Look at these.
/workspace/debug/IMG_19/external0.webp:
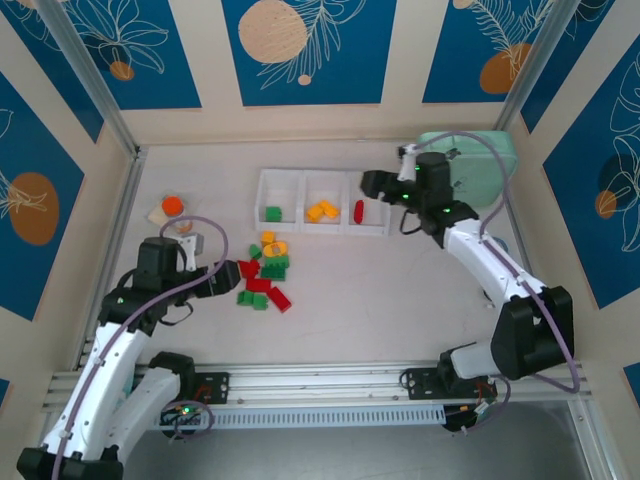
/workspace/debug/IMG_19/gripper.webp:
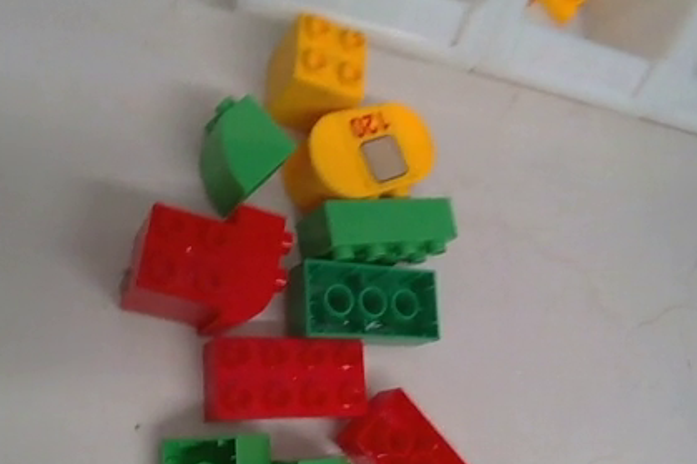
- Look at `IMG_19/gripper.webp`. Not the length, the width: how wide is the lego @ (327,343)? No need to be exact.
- Roughly 3 centimeters.
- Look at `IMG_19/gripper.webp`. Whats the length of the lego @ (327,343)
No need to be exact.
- I'd guess 7 centimeters.
